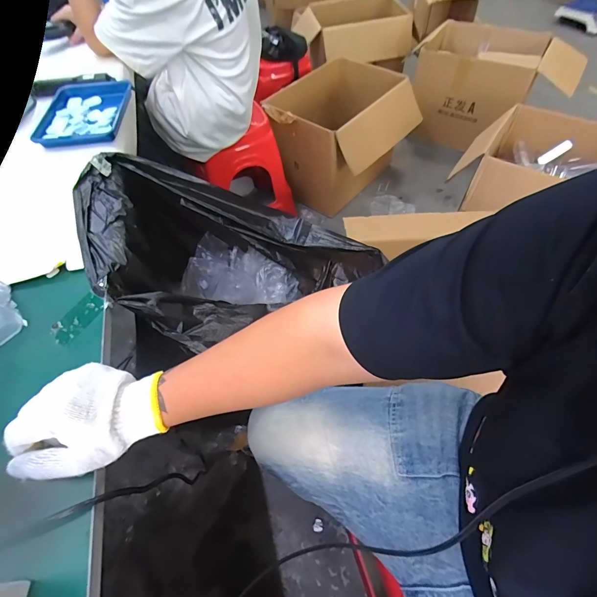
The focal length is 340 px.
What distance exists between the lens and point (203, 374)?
1.164ft

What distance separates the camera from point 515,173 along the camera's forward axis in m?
1.026

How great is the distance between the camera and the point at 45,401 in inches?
13.21

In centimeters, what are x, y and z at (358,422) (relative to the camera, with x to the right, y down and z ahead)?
(8.9, 18.2, 49.5)

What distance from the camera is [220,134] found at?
1.055 metres

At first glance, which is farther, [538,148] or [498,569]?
[538,148]

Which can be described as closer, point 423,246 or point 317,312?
point 423,246

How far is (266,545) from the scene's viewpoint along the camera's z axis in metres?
0.882

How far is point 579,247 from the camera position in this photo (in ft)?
0.555

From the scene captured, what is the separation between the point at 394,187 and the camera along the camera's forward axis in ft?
5.262

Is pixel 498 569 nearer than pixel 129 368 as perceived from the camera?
Yes

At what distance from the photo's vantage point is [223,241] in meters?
0.942

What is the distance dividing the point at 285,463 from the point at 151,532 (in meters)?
0.588

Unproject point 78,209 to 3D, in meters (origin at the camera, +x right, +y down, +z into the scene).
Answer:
(-0.370, -0.149, 0.565)

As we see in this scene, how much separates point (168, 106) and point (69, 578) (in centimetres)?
109.2

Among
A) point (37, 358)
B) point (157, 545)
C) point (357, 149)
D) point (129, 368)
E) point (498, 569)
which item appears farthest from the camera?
point (357, 149)

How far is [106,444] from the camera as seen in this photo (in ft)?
1.109

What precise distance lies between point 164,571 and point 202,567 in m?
0.092

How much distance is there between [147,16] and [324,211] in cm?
92.6

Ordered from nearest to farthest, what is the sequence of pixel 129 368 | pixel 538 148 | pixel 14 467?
pixel 14 467, pixel 129 368, pixel 538 148

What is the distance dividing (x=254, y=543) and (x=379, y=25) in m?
2.289

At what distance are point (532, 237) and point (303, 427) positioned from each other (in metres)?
0.432

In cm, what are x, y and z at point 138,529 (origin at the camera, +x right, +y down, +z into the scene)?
(-40.4, 58.5, 85.1)
